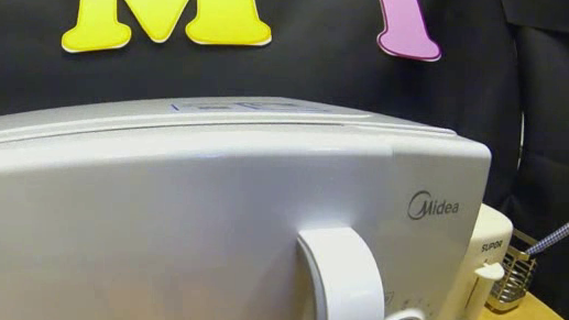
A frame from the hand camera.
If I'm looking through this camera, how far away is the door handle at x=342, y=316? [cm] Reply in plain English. Maybe 9.1 cm.
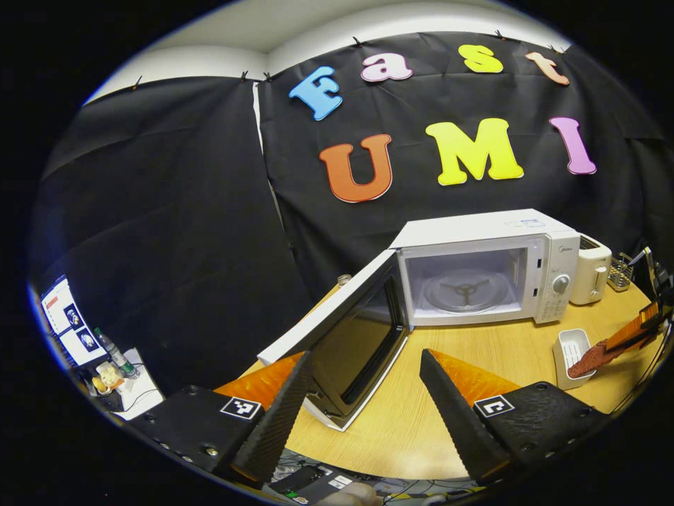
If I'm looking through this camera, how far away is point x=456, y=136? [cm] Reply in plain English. Maybe 64.4 cm.
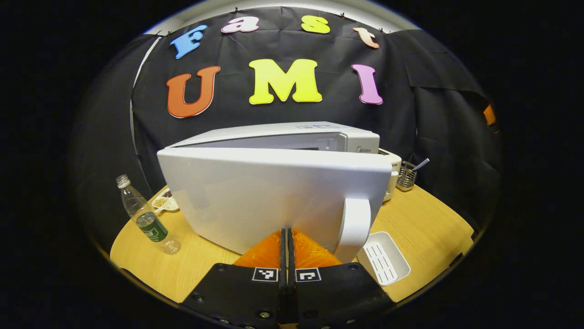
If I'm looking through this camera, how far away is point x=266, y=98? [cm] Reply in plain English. Maybe 59.7 cm.
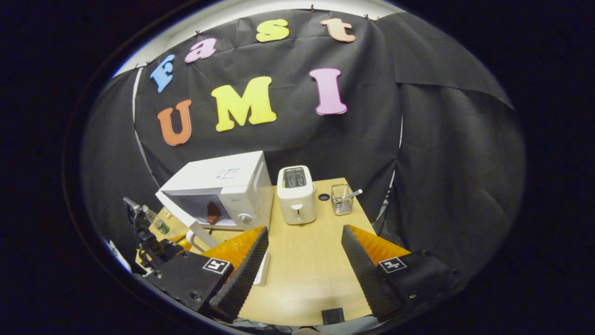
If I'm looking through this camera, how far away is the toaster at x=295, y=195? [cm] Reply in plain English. Maybe 49.4 cm.
